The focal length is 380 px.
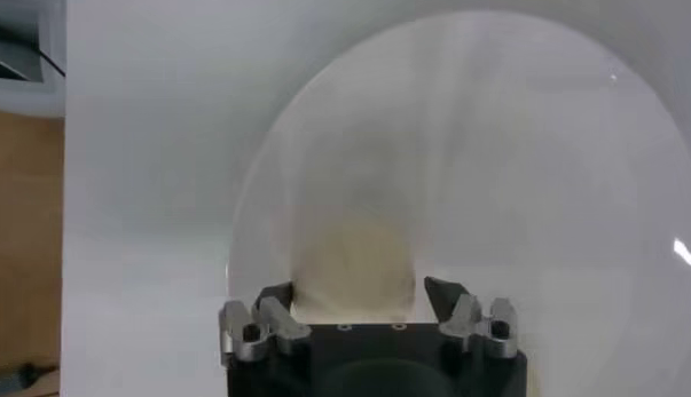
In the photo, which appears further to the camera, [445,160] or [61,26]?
[61,26]

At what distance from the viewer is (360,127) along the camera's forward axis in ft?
0.759

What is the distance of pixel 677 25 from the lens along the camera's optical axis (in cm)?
26.4

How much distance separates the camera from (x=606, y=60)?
0.230m

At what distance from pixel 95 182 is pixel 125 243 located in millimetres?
41

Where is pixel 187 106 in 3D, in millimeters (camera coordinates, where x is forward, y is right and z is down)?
(231, -97, -56)

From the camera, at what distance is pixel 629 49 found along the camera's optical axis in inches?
10.30

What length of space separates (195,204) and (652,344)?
1.076 ft

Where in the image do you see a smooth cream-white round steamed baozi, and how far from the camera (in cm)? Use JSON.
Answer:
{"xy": [353, 253], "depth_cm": 23.3}

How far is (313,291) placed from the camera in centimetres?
22.8

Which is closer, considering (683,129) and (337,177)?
(337,177)

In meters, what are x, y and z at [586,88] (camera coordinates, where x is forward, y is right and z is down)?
(0.238, 0.152, -0.070)

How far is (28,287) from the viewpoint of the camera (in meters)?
0.929

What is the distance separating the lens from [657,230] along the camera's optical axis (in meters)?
0.255

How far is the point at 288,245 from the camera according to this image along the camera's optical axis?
0.763ft

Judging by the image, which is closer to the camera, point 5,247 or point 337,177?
point 337,177

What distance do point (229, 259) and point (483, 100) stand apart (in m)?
0.184

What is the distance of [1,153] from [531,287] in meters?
1.157
